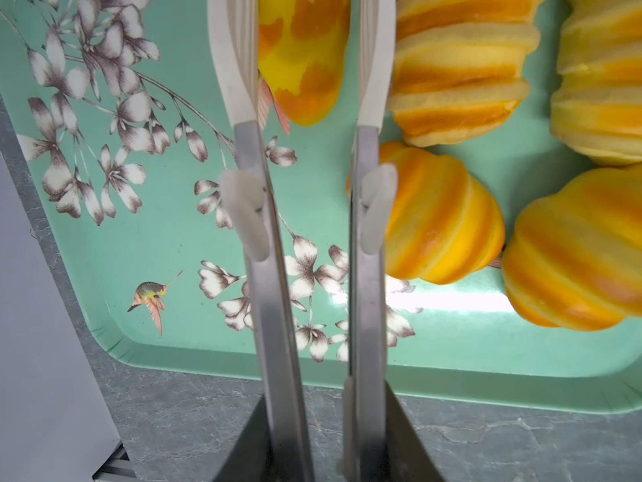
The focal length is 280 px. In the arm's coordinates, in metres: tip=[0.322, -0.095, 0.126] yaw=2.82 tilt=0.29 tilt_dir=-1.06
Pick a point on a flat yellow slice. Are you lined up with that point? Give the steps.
Flat yellow slice: at (306, 85)
Where the gripper would land: (351, 273)
Error right in the image ~ -0.021 m
Error up in the image ~ 0.109 m
Image right, in the arm's axes = (cos(yaw), sin(yaw)) = (cos(2.82), sin(2.82)) = (-0.949, 0.316)
Image up, in the arm's axes = (-sin(yaw), cos(yaw)) = (-0.316, -0.949)
Move = error right * image right + error up * image up = -0.021 * (-0.949, 0.316) + 0.109 * (-0.316, -0.949) = (-0.015, -0.110) m
Target = tip + move = (0.322, -0.095) + (-0.015, -0.110) = (0.307, -0.205) m
Distance to move = sqrt((-0.015)**2 + (-0.110)**2) = 0.111 m
Lined up (within 0.02 m)? 0.111 >= 0.02, so no
